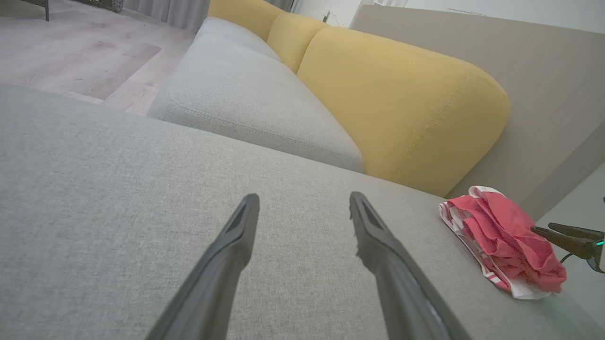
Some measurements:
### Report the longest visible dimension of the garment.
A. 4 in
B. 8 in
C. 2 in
B.

